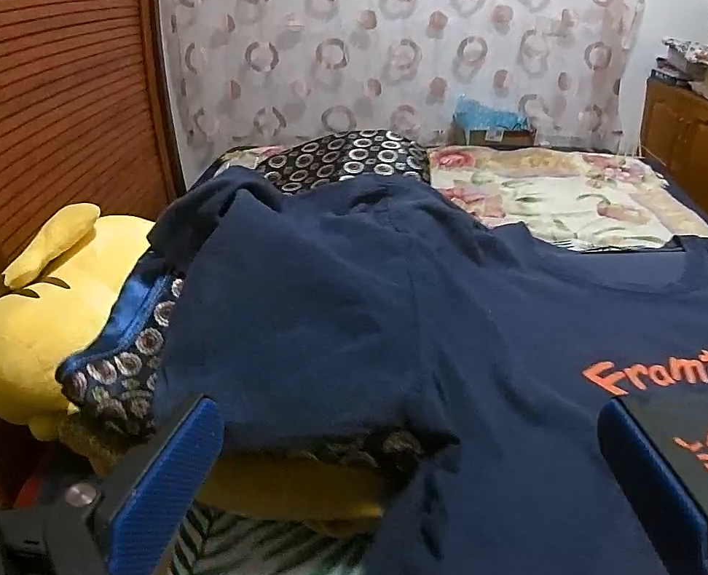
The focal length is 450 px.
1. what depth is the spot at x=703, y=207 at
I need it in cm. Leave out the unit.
150.2
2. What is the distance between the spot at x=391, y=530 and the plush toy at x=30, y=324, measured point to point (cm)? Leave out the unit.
47.3
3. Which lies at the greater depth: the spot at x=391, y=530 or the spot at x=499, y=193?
spot at x=499, y=193
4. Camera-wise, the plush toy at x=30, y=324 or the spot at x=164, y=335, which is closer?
spot at x=164, y=335
